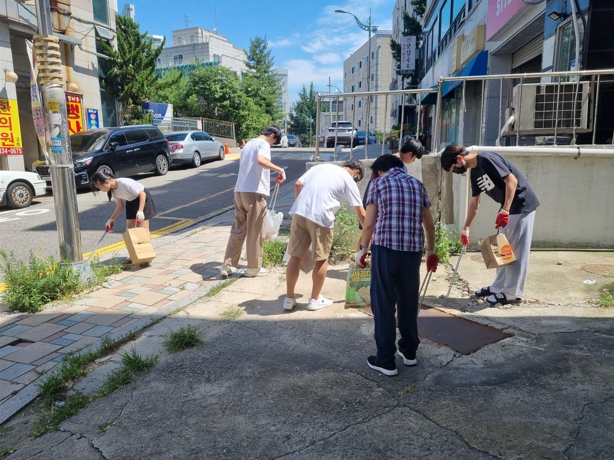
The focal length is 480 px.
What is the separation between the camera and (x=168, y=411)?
321cm

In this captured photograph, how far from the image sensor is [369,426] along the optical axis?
2964 millimetres

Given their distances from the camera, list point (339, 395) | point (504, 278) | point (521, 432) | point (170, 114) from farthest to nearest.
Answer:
1. point (170, 114)
2. point (504, 278)
3. point (339, 395)
4. point (521, 432)

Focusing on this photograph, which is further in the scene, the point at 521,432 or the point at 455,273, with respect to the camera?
the point at 455,273

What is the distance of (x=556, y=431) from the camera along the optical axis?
283cm

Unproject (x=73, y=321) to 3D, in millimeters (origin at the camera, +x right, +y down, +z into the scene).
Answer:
(-2324, 913, 4764)

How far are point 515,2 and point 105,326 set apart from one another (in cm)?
1104

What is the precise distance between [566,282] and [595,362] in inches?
82.4

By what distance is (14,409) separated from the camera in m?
3.31

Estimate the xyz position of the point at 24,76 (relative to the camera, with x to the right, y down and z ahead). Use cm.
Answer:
(-1060, -577, 1795)

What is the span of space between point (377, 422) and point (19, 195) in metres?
10.4

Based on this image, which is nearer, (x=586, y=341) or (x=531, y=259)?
(x=586, y=341)

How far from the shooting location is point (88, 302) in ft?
17.4

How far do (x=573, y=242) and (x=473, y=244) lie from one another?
1381 millimetres

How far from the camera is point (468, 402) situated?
320 centimetres

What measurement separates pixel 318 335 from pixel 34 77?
168 inches

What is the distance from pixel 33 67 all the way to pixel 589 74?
275 inches

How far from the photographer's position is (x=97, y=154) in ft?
45.7

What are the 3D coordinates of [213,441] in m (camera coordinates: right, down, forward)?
(-0.56, 1.27, 2.87)

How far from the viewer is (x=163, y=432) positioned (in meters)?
2.99

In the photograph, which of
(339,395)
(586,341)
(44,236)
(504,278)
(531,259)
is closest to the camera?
(339,395)

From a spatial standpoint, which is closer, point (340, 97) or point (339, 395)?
point (339, 395)

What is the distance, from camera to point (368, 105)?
7.48 metres
